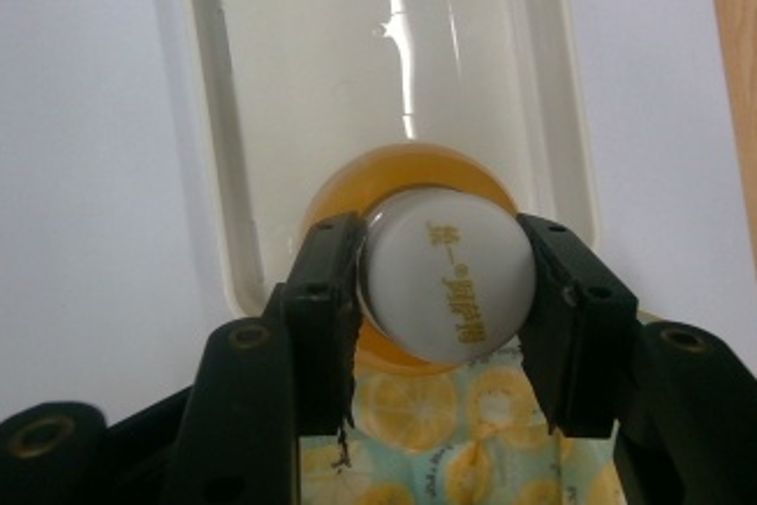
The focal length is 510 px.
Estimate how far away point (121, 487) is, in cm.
6.2
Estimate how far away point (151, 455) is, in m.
0.066
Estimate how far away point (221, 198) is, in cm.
24.6
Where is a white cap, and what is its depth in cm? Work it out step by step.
Position in the image: (445, 262)
Edges: (361, 256), (530, 296)
Size in the image = √((530 − 361)² + (296 − 256)²) = 174 px
True size ≈ 3.2 cm
Distance from the camera = focal length × true size / size in the image = 510 × 3.2 / 174 = 9.4 cm
